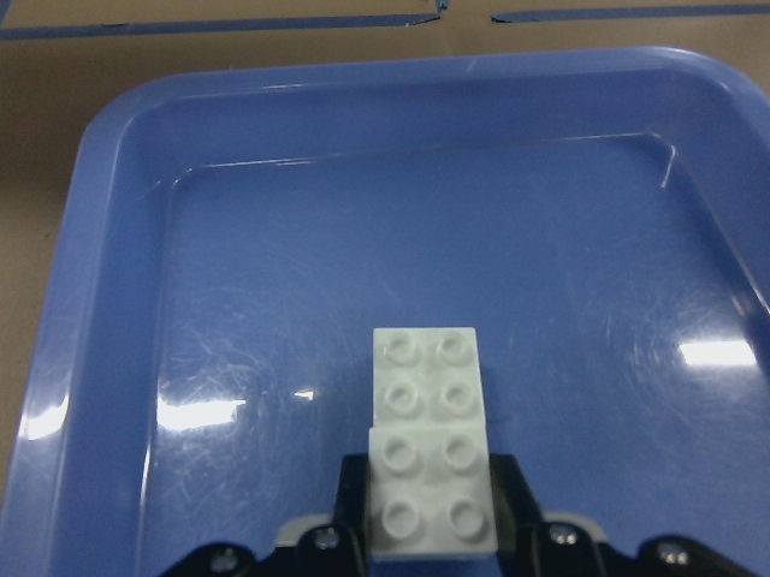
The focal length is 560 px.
Along the tool axis, the assembled white studded blocks at <425, 385> sits beyond the tool tip by 0.008m.
For the TCP to aim directly at the assembled white studded blocks at <425, 385>, the required in-plane correction is 0.001m to the left and 0.030m up.
